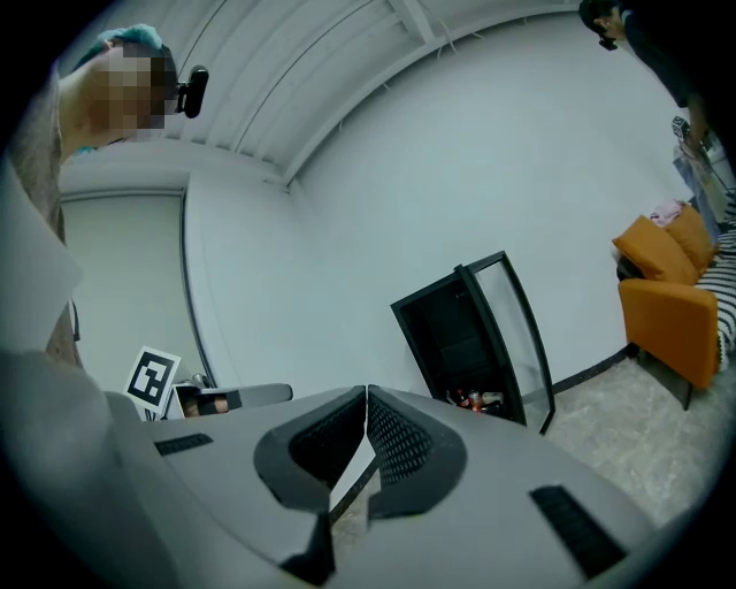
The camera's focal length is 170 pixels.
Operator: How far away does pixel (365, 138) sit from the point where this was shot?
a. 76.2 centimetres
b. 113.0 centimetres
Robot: b
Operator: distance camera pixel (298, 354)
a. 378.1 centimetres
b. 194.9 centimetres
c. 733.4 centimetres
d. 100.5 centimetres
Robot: d
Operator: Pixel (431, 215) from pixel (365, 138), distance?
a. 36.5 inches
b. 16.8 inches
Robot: a
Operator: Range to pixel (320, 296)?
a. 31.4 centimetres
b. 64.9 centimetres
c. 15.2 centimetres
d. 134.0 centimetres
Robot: d
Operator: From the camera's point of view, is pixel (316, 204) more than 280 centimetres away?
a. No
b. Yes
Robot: a
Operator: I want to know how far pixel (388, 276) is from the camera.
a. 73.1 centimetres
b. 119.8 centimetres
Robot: b
